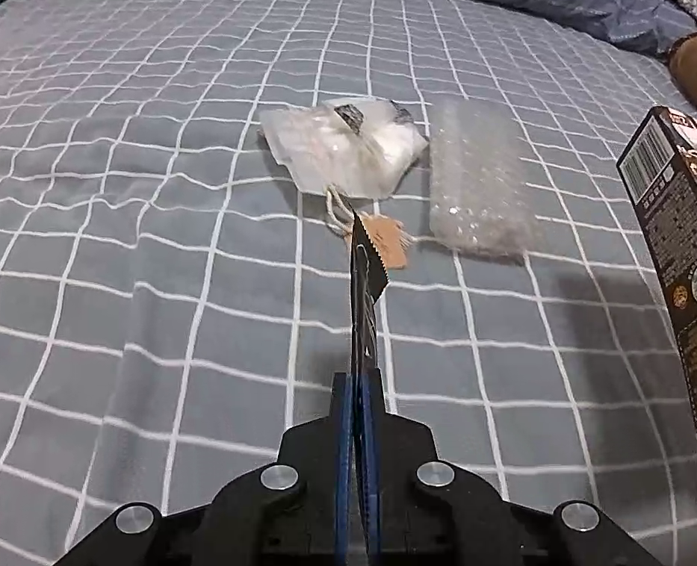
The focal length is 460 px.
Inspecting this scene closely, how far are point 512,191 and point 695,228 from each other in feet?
0.461

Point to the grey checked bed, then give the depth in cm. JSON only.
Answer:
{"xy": [58, 236], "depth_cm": 24.6}

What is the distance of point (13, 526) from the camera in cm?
14.5

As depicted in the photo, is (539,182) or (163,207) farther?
(539,182)

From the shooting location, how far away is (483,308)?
0.257m

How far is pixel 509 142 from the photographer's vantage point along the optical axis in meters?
0.314

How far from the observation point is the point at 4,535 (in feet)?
0.465

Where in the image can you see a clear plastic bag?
[339, 143]

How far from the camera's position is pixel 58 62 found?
422 millimetres

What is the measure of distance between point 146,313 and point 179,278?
0.028 m

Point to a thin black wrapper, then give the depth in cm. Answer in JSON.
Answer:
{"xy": [361, 297], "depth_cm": 14.7}

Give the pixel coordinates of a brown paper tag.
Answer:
[385,240]

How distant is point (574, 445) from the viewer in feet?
0.654

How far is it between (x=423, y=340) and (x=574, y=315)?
0.101 meters

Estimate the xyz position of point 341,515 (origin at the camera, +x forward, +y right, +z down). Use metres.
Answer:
(0.073, -0.001, 0.040)

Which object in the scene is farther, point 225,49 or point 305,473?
point 225,49

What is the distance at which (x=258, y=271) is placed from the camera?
0.249 metres

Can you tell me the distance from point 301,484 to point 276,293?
171 mm

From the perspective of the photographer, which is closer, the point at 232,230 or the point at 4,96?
the point at 232,230

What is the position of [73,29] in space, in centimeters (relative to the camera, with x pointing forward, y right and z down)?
(50.1, -39.8, -36.4)

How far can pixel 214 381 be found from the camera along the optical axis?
20.0 centimetres
